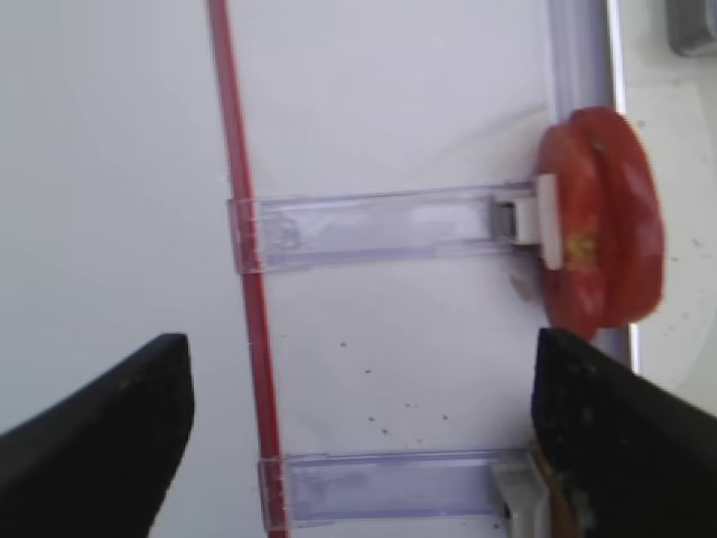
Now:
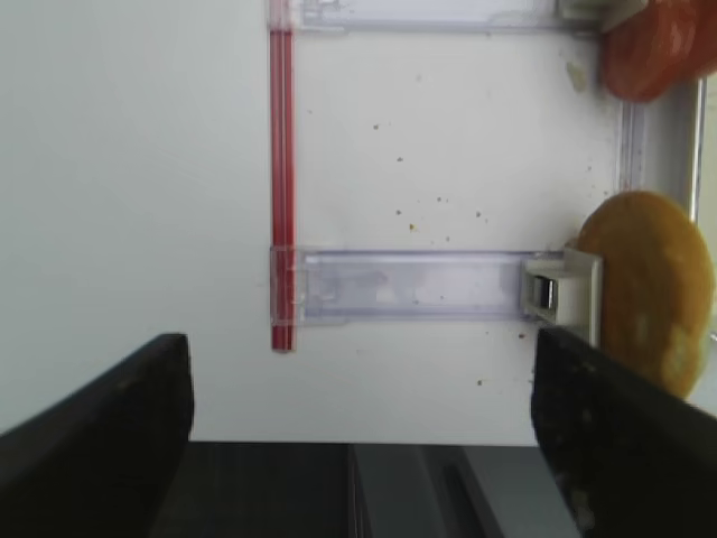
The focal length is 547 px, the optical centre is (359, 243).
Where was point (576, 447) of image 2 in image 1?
on the gripper
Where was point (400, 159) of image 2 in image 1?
[368, 371]
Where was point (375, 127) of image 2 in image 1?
[343, 344]
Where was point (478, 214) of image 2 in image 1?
[445, 417]
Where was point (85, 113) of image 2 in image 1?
[91, 357]
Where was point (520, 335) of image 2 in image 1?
[495, 526]
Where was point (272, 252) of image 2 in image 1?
[260, 465]
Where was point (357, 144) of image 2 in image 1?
[328, 362]
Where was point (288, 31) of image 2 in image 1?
[257, 272]
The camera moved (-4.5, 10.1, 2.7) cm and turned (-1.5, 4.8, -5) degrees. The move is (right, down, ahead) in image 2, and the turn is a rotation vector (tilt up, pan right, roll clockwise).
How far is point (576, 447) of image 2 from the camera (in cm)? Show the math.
In image 1: it moves with the camera, so can't triangulate
Depth by eye ≈ 10.1 cm
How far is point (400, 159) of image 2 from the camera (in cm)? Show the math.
In image 1: (368, 371)
Lens distortion: small
Corrected for the turn = (368, 371) rotated by (1.5, -4.8, 5) degrees = (312, 355)
Shift in y = 355 − 159 = 196 px
Pixels from centre = 355 − 243 = 112 px
Depth = (focal length × move down − pixels from centre × move ahead) ÷ shift = (547 × 10.1 − 112 × 2.7) ÷ 196 = (5524.7 − 302.4) ÷ 196 = 5222.3 ÷ 196 = 26.6 cm
